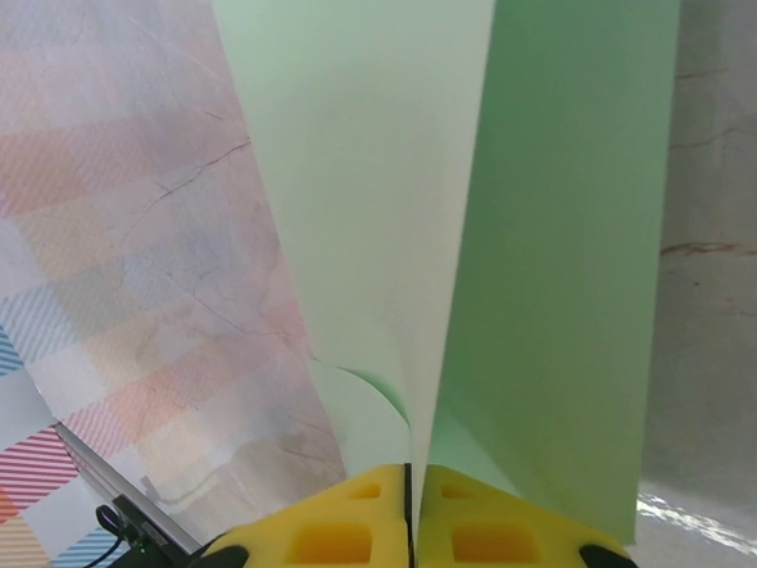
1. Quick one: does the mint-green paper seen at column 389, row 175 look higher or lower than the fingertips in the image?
Higher.
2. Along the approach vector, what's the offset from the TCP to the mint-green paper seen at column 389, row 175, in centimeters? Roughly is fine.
3 cm.
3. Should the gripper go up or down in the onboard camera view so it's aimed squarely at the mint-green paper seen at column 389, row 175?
Up.
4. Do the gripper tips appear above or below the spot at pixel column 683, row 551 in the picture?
Above.
